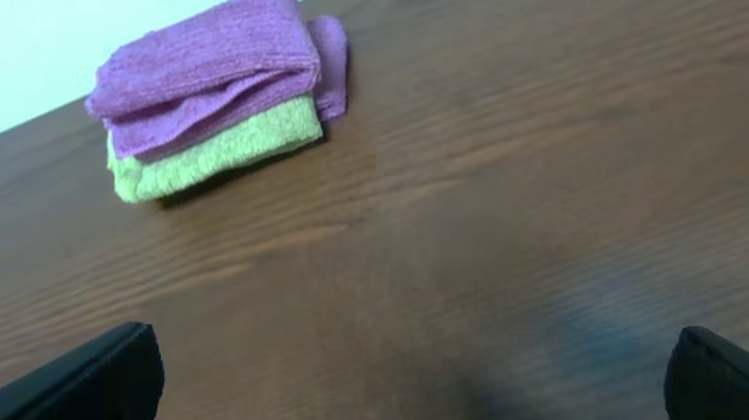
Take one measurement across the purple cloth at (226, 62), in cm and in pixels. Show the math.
Physical span ≈ 19.2 cm
Edge pixels: (91, 94), (344, 35)
Span in the image = sqrt((344 - 91)^2 + (94 - 35)^2) = 260 px
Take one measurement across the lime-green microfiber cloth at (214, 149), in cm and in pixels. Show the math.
Physical span ≈ 14.1 cm
Edge pixels: (112, 171), (320, 128)
Span in the image = sqrt((320 - 112)^2 + (171 - 128)^2) = 212 px
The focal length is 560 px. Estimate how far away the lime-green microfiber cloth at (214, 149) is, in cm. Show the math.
Depth = focal length * physical span / span in the image = 560 * 14.1 / 212 = 37.2 cm
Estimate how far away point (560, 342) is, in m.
0.237
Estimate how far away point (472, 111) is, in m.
0.368
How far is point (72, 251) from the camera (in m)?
0.409
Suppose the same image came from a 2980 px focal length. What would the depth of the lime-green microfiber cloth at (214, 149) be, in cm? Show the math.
Depth = focal length * physical span / span in the image = 2980 * 14.1 / 212 = 198.2 cm
